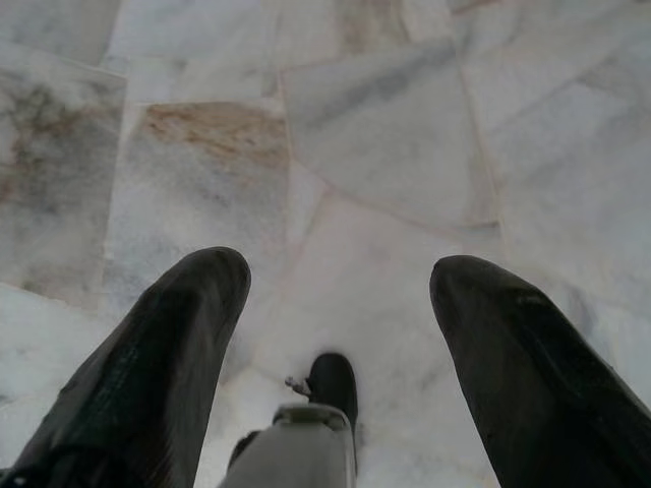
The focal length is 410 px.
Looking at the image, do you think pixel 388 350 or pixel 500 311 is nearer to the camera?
pixel 500 311

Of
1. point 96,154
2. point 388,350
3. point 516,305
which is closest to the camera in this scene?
point 516,305

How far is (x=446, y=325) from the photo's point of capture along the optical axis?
0.316 feet

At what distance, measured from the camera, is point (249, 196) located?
2.160ft

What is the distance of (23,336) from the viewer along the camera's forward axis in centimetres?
65.5

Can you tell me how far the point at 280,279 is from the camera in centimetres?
63.5

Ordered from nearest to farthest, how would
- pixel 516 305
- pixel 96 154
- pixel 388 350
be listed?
pixel 516 305
pixel 388 350
pixel 96 154

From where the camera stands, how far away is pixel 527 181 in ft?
2.051

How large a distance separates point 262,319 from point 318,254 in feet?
0.436

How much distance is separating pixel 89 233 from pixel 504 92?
0.720 meters

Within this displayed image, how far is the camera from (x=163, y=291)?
0.070 meters

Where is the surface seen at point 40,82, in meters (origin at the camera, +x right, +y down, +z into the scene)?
(-0.517, -0.291, 0.730)

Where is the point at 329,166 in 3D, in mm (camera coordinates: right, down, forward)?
(7, -123, 655)

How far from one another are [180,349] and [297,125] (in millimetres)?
644

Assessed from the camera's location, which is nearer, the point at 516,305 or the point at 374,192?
the point at 516,305

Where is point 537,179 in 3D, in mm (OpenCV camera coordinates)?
(331, -98, 624)

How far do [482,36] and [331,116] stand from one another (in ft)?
0.943

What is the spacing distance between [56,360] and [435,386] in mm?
595

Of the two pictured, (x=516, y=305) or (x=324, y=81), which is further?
(x=324, y=81)

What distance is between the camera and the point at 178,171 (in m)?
0.676

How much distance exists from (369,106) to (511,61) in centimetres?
24.3

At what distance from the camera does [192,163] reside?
0.676m

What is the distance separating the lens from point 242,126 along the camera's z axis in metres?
0.678
